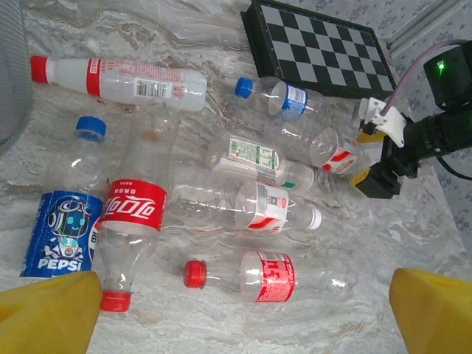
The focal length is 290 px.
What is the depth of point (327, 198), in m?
0.51
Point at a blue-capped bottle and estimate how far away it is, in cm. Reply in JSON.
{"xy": [61, 248], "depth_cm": 25.6}
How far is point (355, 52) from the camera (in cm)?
63.1
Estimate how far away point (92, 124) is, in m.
0.32
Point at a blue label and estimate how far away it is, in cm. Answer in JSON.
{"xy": [64, 234], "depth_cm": 26.1}
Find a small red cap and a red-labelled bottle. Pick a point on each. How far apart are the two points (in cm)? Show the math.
Small red cap: at (195, 268), depth ~ 32.1 cm
Red-labelled bottle: at (133, 210), depth ~ 29.3 cm
Difference in the image plane ~ 9.0 cm
Depth difference = 32.1 - 29.3 = 2.8 cm
Total distance = sqrt(difference in the image plane**2 + depth difference**2) = sqrt(9.0**2 + 2.8**2) = 9.4 cm
